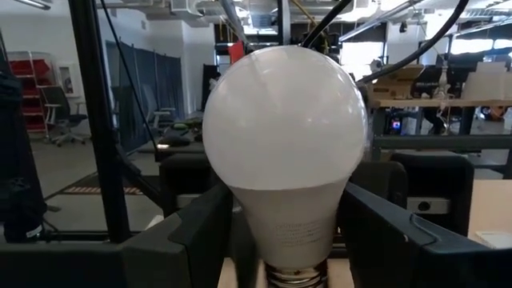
Is the white lightbulb near x=285, y=119 less than 2 cm from where the fingers end? Answer yes or no.
Answer:
no
